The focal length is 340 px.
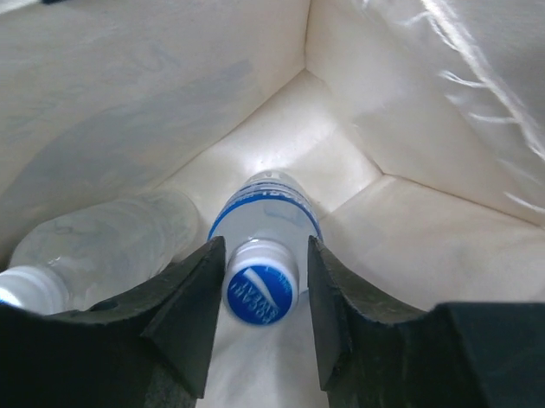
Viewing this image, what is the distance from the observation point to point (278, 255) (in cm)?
12.8

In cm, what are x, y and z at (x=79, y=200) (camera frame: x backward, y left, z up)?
(-24.8, 14.1, 0.3)

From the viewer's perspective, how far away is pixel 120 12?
0.333ft

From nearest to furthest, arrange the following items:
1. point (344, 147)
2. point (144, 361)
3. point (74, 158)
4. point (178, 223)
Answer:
point (144, 361) < point (74, 158) < point (178, 223) < point (344, 147)

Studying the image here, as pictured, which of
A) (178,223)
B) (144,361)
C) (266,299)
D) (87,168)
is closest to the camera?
(144,361)

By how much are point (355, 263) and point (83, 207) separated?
0.679ft

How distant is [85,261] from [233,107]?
13.9cm

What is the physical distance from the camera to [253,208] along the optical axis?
0.544 ft

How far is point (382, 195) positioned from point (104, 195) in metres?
0.223

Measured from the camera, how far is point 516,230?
0.398 feet

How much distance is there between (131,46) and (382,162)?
21.1cm

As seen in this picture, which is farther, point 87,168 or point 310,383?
point 87,168

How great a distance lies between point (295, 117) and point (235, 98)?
0.104 metres

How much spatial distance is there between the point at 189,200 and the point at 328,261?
242 mm

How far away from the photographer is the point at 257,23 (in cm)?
14.2

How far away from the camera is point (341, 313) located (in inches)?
2.72

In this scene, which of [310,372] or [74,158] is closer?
[310,372]

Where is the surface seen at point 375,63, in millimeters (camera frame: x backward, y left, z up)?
(-150, -46, 63)

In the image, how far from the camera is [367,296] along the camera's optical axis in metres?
0.083

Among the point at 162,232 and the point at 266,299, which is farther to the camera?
the point at 162,232

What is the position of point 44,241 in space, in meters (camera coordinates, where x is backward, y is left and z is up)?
(-0.169, 0.114, -0.019)

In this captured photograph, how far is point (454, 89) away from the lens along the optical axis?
10.3 centimetres

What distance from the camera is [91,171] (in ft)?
0.743
